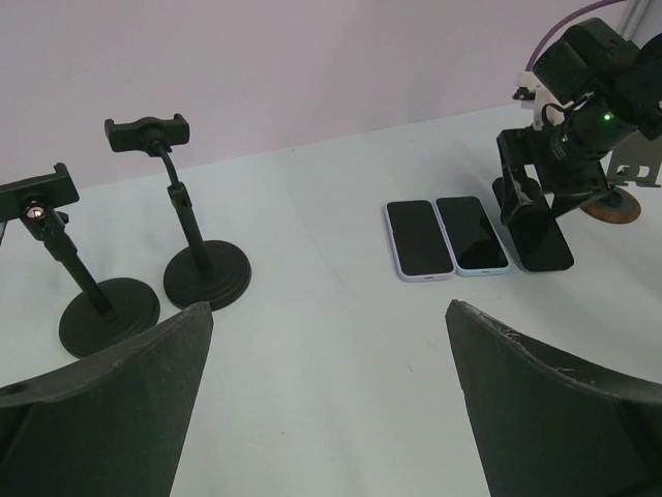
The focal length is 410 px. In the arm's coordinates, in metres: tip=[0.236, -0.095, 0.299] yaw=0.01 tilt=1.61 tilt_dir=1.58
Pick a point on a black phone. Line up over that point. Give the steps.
Black phone: pixel (424, 259)
Spot straight below the gripper: (337, 486)
Offset right in the picture ≈ 0.118 m
Offset up in the picture ≈ 0.269 m
Picture right, in the arm's axes = (cos(yaw), sin(yaw)) = (cos(0.01), sin(0.01)) = (1.000, 0.010)
Picture up, in the arm's axes = (-sin(yaw), cos(yaw)) = (-0.010, 1.000)
Move = offset right × picture right + offset up × picture up = 0.118 × (1.000, 0.010) + 0.269 × (-0.010, 1.000) = (0.115, 0.270) m
Target = tip + move = (0.236, -0.095) + (0.115, 0.270) = (0.351, 0.175) m
Length of the move = √(0.115² + 0.270²) = 0.293 m
Already lined up (within 0.02 m)? 0.293 ≥ 0.02, so no
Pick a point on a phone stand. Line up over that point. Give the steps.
Phone stand: pixel (210, 271)
Spot straight below the gripper: (337, 486)
Offset right in the picture ≈ -0.162 m
Offset up in the picture ≈ 0.241 m
Picture right, in the arm's axes = (cos(yaw), sin(yaw)) = (cos(0.01), sin(0.01)) = (1.000, 0.010)
Picture up, in the arm's axes = (-sin(yaw), cos(yaw)) = (-0.010, 1.000)
Move = offset right × picture right + offset up × picture up = -0.162 × (1.000, 0.010) + 0.241 × (-0.010, 1.000) = (-0.164, 0.239) m
Target = tip + move = (0.236, -0.095) + (-0.164, 0.239) = (0.072, 0.144) m
Length of the move = √((-0.164)² + 0.239²) = 0.290 m
Already lined up (within 0.02 m)? 0.290 ≥ 0.02, so no
